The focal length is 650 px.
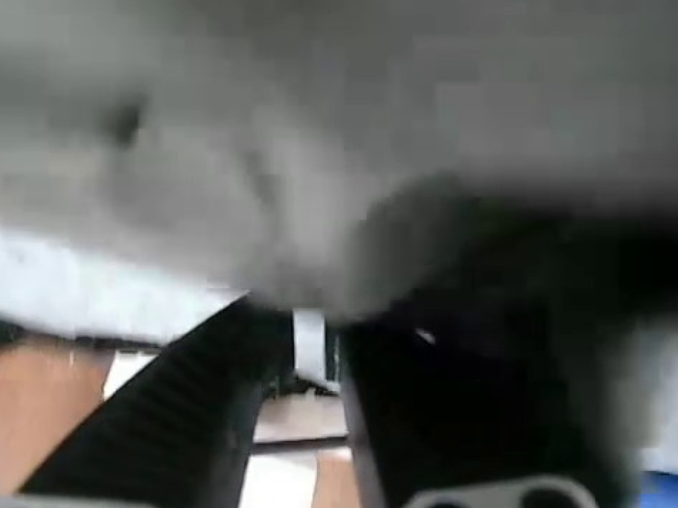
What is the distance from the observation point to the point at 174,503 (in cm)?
8.4

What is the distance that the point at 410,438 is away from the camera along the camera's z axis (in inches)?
3.63

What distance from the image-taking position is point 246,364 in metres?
0.11

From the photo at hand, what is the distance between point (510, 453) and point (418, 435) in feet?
0.04

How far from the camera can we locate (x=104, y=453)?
8.9 centimetres

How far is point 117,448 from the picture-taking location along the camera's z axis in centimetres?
9.0

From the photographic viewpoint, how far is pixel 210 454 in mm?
92

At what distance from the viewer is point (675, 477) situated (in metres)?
0.26

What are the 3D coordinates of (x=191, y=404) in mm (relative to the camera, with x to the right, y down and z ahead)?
(-22, 23, 100)

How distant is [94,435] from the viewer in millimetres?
92

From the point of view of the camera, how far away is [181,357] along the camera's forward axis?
109 mm

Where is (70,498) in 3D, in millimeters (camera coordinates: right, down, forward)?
(-33, 30, 82)

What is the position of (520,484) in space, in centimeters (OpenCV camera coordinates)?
(2.2, 2.8, 8.0)
